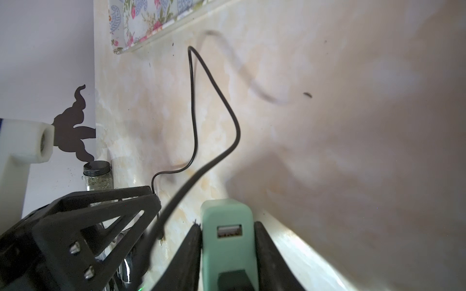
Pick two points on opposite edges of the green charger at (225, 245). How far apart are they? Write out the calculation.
True size ≈ 2.6 cm
Endpoints: (202, 247), (255, 244)
Apparent size = √((255 − 202)² + (247 − 244)²) = 53 px
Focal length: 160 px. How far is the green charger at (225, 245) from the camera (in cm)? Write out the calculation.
Depth = focal length × true size / apparent size = 160 × 2.6 / 53 = 7.8 cm
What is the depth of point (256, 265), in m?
0.081
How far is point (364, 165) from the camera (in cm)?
7.4
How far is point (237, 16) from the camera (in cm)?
11.0
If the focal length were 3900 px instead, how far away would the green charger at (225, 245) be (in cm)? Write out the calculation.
Depth = focal length × true size / apparent size = 3900 × 2.6 / 53 = 191.3 cm
